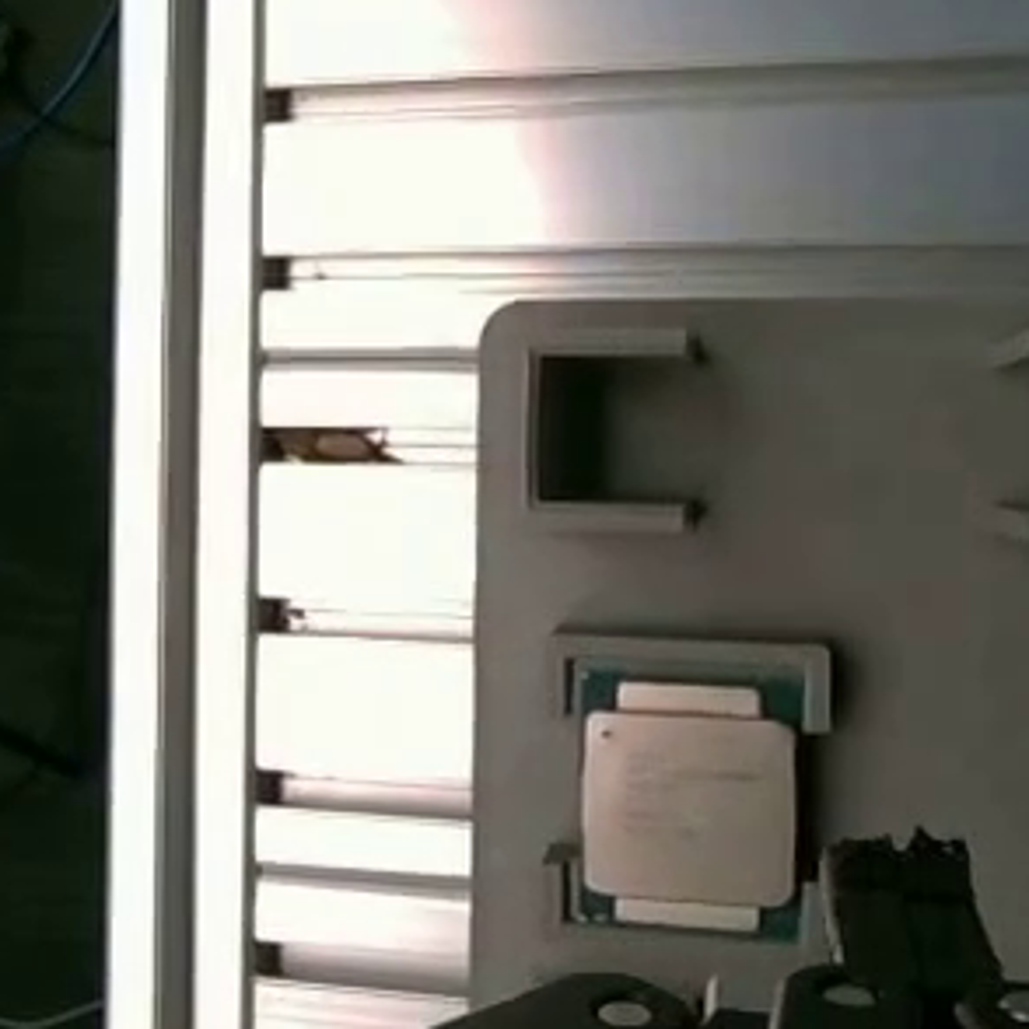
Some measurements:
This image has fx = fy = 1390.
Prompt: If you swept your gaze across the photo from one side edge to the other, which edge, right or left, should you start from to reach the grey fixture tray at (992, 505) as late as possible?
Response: left

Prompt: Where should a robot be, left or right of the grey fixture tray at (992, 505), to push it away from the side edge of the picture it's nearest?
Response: right

